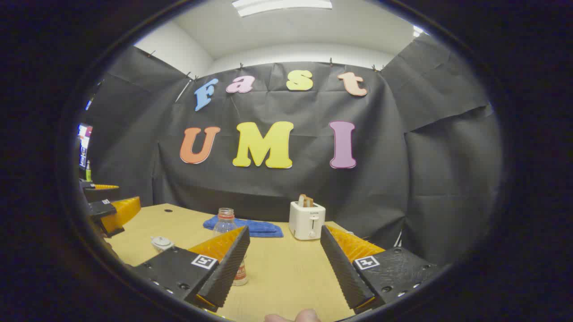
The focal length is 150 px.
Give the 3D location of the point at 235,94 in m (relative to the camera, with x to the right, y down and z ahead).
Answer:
(-0.419, -0.631, 0.957)

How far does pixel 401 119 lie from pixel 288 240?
107.1 cm

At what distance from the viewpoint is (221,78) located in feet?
3.398

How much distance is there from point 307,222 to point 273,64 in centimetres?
142.7

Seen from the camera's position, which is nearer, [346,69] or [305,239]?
[305,239]

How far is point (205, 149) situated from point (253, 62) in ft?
3.753

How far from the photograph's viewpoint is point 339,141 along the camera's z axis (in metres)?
0.779

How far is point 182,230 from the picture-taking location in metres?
0.445

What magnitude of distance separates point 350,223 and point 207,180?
0.926m

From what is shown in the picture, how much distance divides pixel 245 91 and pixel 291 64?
53.7 centimetres

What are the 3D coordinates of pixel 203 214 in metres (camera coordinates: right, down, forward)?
(-0.543, 0.365, 0.746)

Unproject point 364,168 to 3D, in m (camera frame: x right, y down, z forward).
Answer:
(0.434, 0.030, 0.731)

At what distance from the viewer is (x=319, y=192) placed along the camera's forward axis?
77.4 cm

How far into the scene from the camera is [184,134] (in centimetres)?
91.3

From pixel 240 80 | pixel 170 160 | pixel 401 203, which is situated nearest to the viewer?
pixel 401 203

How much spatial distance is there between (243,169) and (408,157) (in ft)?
3.304

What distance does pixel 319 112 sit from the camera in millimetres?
855

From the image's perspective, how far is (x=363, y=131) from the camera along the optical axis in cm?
77.1

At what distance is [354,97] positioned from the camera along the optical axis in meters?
0.847

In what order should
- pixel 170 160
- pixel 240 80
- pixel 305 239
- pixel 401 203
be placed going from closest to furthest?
pixel 305 239
pixel 401 203
pixel 170 160
pixel 240 80

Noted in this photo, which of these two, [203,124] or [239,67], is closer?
[203,124]

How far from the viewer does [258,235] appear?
56.0 centimetres

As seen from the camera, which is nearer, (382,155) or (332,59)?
(382,155)
